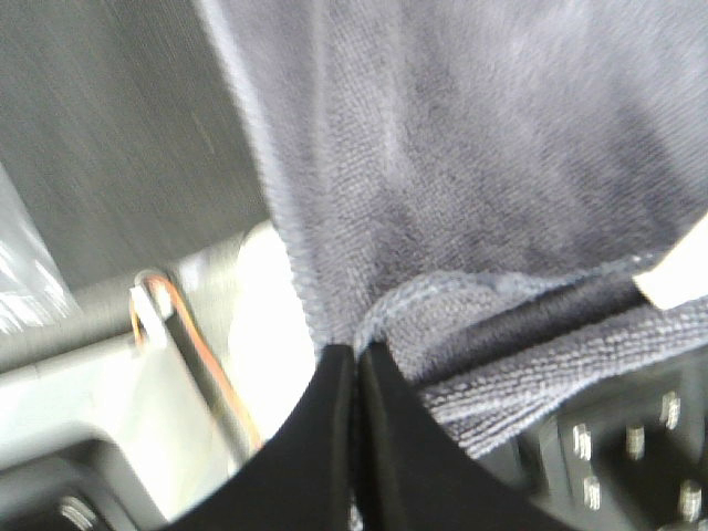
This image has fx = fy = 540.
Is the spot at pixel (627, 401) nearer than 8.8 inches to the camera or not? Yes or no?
No.
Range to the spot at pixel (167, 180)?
24.8 centimeters or so.
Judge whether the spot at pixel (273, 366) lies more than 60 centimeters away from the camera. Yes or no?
No.
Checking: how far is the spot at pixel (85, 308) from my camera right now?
It's 26.7 centimeters away.
